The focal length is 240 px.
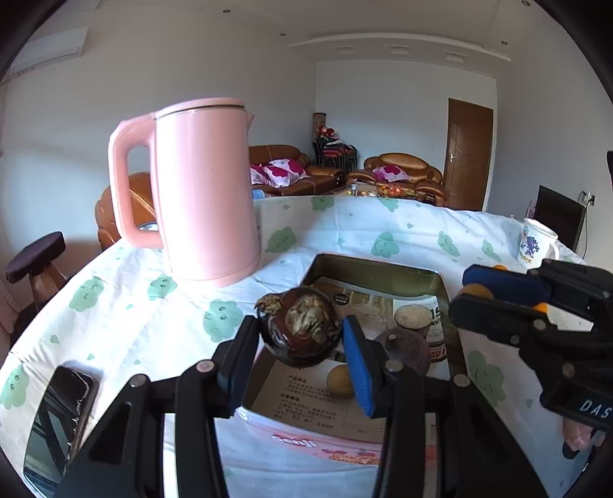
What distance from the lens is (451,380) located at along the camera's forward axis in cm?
6.3

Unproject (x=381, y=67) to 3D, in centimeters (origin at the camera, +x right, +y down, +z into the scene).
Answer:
(149.8, -358.9, 302.0)

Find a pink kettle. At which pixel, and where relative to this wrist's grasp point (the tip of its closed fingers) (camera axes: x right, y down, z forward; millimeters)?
(203, 192), offset (-105, -111, 102)

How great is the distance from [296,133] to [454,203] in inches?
123.87

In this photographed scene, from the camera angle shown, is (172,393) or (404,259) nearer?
(172,393)

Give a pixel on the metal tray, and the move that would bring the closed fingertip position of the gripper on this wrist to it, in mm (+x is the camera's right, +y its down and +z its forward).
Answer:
[377, 270], offset (90, -25, 128)

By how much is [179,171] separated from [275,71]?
12.831 ft

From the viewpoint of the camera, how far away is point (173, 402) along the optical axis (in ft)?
0.20

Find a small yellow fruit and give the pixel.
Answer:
(339,379)

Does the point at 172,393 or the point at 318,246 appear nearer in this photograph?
the point at 172,393

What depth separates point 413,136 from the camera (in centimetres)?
338.3

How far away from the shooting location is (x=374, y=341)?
93mm

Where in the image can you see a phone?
[58,414]

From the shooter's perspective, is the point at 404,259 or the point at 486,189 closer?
the point at 404,259

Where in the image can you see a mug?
(535, 243)

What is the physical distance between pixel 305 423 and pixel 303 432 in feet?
0.16

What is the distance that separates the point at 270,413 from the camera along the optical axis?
0.470 feet

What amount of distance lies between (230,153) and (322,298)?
202 millimetres

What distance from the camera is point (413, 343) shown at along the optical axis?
0.480ft

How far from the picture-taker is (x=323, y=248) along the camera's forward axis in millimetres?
378

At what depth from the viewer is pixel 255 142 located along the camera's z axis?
9.908 feet

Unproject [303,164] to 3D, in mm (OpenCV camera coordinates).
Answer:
(57, -1550, 3487)

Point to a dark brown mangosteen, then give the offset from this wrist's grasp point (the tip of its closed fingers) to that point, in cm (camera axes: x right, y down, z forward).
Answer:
(301, 330), offset (0.1, -0.4, -2.6)
